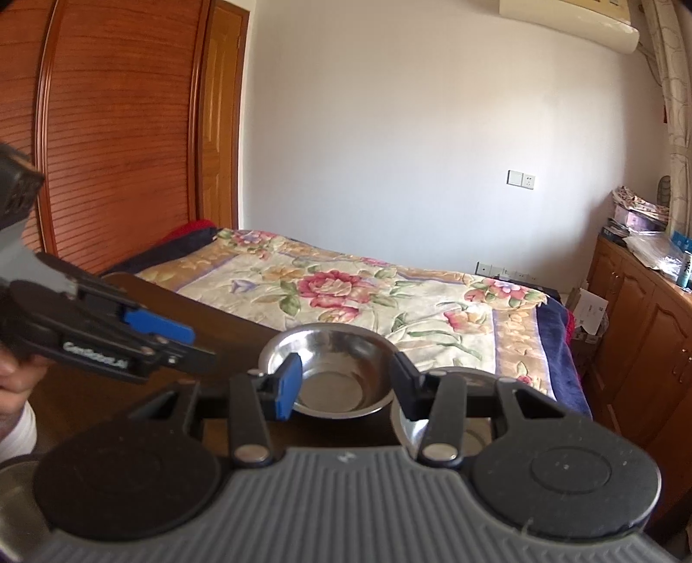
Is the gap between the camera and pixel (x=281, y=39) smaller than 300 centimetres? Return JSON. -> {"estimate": true}
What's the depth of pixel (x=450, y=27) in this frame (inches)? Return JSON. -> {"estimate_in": 55.6}
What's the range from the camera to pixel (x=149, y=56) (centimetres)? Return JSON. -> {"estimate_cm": 78.6}
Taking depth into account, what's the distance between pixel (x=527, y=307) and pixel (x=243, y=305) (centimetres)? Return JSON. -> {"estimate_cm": 97.3}
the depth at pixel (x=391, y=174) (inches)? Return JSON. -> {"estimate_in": 75.2}
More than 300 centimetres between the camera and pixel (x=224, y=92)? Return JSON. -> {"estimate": false}
